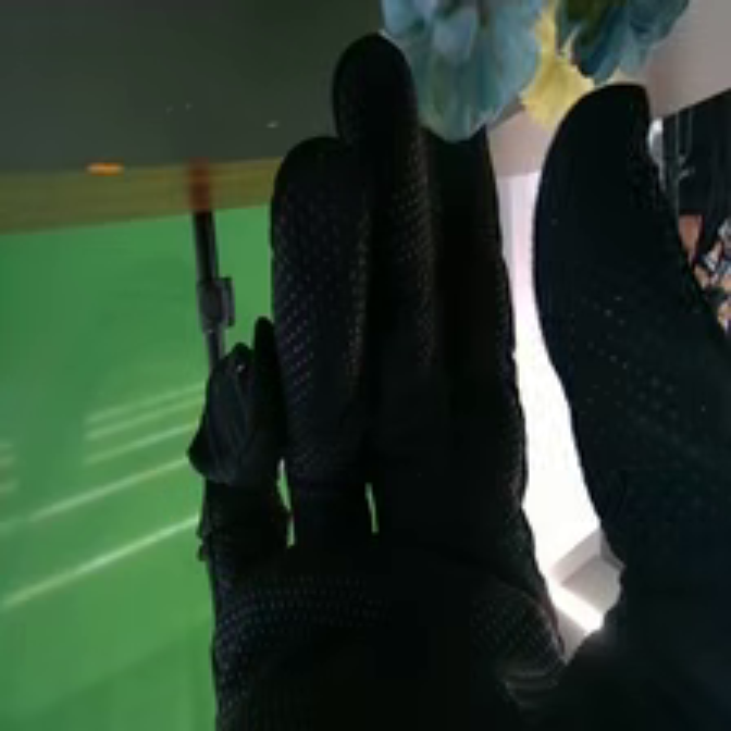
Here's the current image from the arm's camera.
For point (288,76) versus point (151,252), closer to the camera is point (288,76).
Looking through the camera, point (285,106) is about 21.9cm away.
The segment joining point (53,403) and point (151,536) has a length of 32.0cm.
Seen from the camera, point (53,403) lies at a depth of 96.4cm.
Seen from the camera, point (168,442) lies at a depth of 109.5cm.
